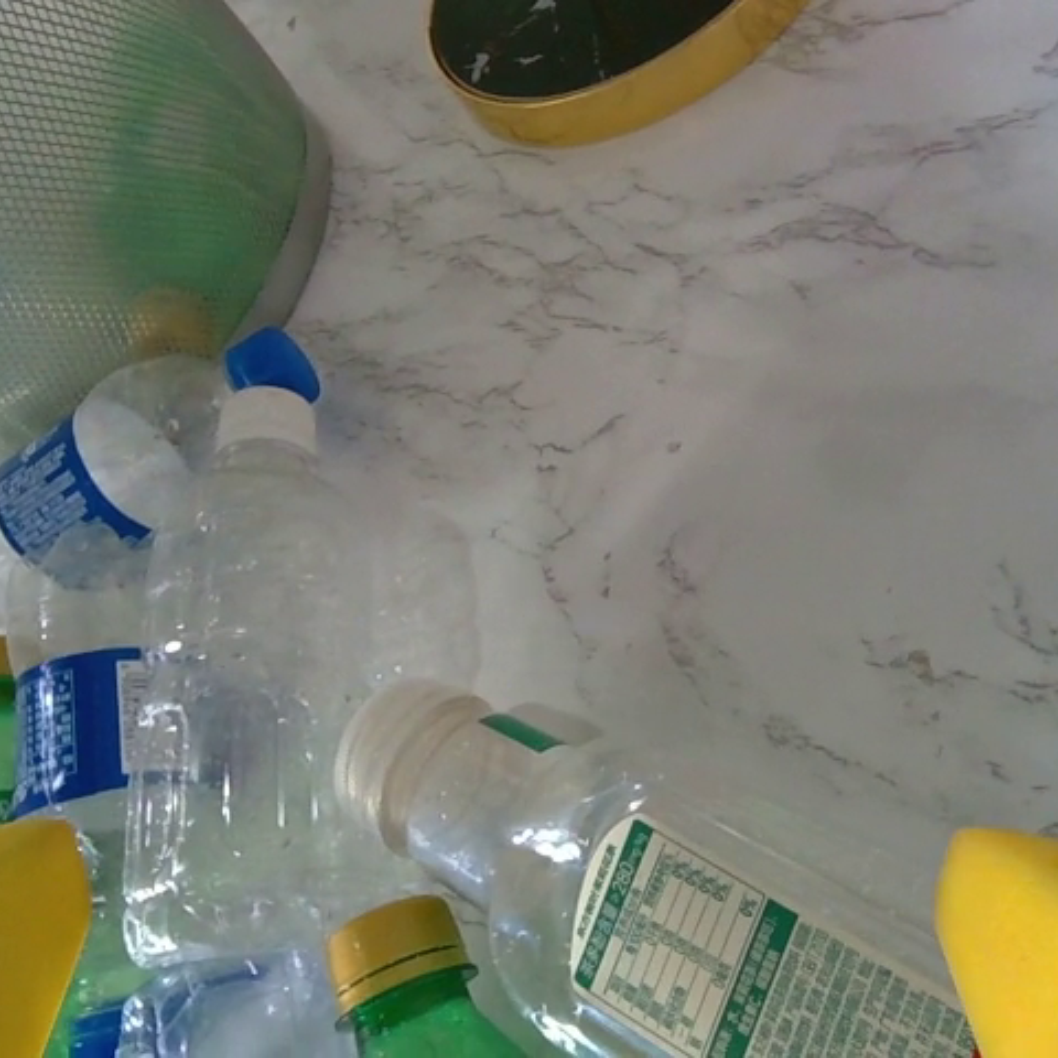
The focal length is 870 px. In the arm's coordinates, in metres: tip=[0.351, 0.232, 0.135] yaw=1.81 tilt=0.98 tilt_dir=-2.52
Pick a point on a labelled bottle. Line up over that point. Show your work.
Labelled bottle: at (662, 926)
Spot straight below the gripper: (692, 898)
Gap right in the picture ≈ -0.005 m
Gap up in the picture ≈ -0.004 m
Picture right, in the arm's axes = (cos(yaw), sin(yaw)) = (cos(1.81), sin(1.81)) = (-0.237, 0.972)
Picture up, in the arm's axes = (-sin(yaw), cos(yaw)) = (-0.972, -0.237)
Move = gap right * picture right + gap up * picture up = -0.005 * (-0.237, 0.972) + (-0.004) * (-0.972, -0.237) = (0.005, -0.004) m
New position = tip + move = (0.351, 0.232) + (0.005, -0.004) = (0.356, 0.228) m
Length of the move = sqrt(0.005^2 + (-0.004)^2) = 0.006 m
Lined up before moving (within 0.02 m)? 0.006 < 0.02, so yes
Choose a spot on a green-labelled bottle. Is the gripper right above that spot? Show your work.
Green-labelled bottle: at (402, 970)
Spot straight below the gripper: (692, 898)
Gap right in the picture ≈ -0.070 m
Gap up in the picture ≈ -0.012 m
Picture right, in the arm's axes = (cos(yaw), sin(yaw)) = (cos(1.81), sin(1.81)) = (-0.237, 0.972)
Picture up, in the arm's axes = (-sin(yaw), cos(yaw)) = (-0.972, -0.237)
Move = gap right * picture right + gap up * picture up = -0.070 * (-0.237, 0.972) + (-0.012) * (-0.972, -0.237) = (0.028, -0.065) m
New position = tip + move = (0.351, 0.232) + (0.028, -0.065) = (0.379, 0.167) m
Length of the move = sqrt(0.028^2 + (-0.065)^2) = 0.071 m
Lined up (within 0.02 m)? 0.071 >= 0.02, so no
